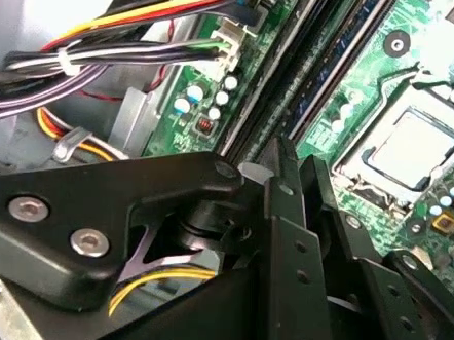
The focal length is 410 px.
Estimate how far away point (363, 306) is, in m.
0.09
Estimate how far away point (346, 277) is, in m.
0.11
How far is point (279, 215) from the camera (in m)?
0.11
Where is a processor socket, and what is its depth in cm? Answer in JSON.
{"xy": [418, 135], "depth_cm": 20.0}
